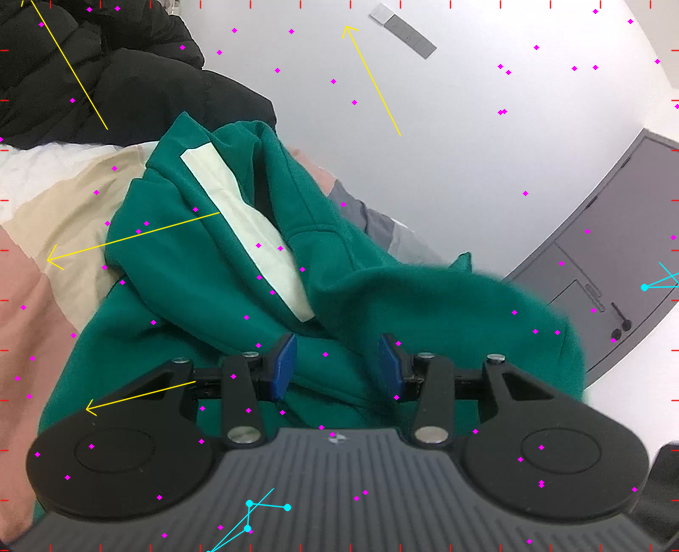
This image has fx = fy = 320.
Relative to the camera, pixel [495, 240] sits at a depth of 69.7 inches.
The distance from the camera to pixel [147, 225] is 8.1 inches.
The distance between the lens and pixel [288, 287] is 10.6 inches.
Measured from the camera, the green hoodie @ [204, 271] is 9.1 inches away.
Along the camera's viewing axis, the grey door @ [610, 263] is 48.3 inches out.
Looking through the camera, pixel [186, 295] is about 8.0 inches away.
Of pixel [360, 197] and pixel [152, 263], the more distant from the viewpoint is pixel [360, 197].
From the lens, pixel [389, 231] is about 25.4 inches away.
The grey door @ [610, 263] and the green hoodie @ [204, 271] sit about 71.0 inches from each other.
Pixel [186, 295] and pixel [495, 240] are 74.4 inches apart.
